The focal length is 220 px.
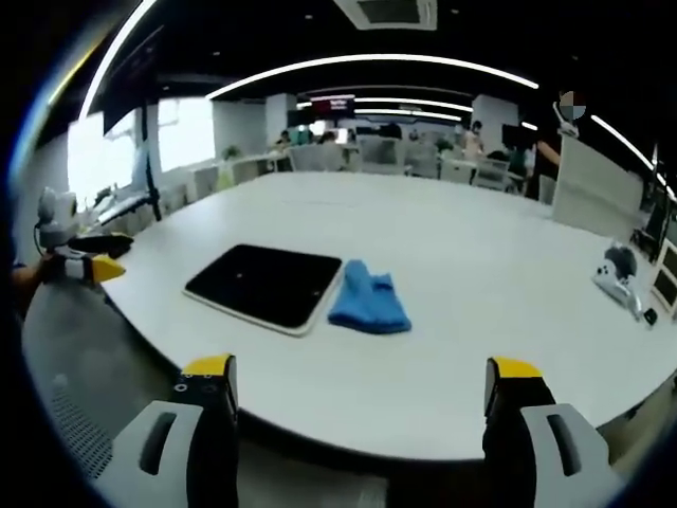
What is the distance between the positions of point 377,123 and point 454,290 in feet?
20.083

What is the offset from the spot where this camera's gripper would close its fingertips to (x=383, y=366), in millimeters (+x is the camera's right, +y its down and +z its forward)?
(20, 48, 70)

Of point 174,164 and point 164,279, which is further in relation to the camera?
point 174,164

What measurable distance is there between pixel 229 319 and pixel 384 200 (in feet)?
1.883

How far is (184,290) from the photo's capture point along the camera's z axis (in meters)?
0.280

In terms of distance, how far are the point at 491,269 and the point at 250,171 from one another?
4.515m

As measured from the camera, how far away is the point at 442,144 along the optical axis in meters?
2.793

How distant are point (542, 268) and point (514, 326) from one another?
23.2 cm

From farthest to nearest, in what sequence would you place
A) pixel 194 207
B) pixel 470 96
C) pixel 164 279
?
pixel 470 96 → pixel 194 207 → pixel 164 279

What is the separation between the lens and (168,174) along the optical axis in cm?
338.3

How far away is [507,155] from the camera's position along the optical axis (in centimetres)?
295.9

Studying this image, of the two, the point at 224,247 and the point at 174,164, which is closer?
the point at 224,247

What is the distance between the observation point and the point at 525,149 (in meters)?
2.757

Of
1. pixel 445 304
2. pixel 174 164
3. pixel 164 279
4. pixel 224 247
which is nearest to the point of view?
pixel 445 304

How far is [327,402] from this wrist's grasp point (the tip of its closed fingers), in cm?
8.4

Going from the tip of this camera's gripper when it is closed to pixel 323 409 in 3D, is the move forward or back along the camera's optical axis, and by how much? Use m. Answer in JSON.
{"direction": "forward", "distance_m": 0.031}

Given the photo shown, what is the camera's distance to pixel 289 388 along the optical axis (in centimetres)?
17.4

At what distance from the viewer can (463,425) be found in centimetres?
13.3

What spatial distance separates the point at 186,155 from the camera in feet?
12.443

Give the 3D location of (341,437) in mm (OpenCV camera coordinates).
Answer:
(-8, 141, 136)

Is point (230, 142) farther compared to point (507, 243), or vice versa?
point (230, 142)

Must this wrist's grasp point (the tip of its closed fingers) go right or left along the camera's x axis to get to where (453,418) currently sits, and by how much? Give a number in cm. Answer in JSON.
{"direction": "right", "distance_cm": 7.6}

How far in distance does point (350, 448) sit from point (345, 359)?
92 mm

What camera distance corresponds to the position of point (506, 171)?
238.0 centimetres

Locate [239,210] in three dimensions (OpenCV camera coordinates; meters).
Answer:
(-0.355, -0.157, 0.636)

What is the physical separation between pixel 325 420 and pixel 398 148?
2.295 meters

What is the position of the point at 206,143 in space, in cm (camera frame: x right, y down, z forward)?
(-368.2, -295.6, 425.5)
